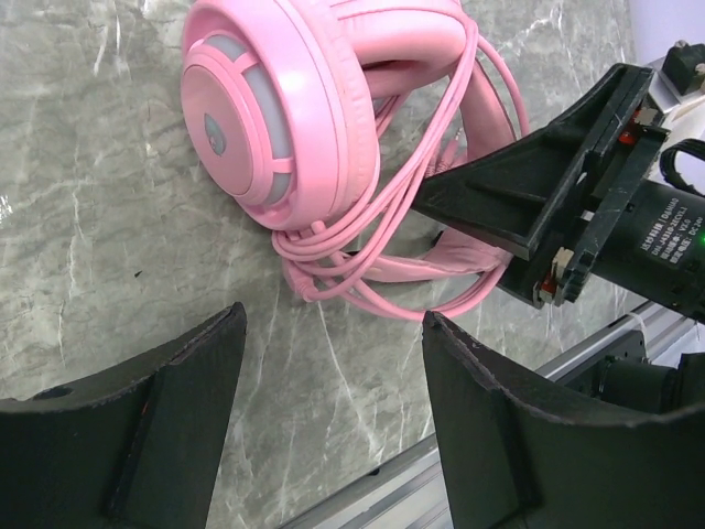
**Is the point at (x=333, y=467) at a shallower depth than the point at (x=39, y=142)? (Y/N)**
N.

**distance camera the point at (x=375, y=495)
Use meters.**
~0.281 m.

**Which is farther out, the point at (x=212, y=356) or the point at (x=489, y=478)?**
The point at (x=212, y=356).

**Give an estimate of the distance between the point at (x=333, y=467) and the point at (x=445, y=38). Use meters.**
~0.243 m.

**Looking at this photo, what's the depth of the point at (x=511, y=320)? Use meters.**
~0.371 m.

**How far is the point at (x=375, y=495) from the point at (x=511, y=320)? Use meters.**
~0.184 m.

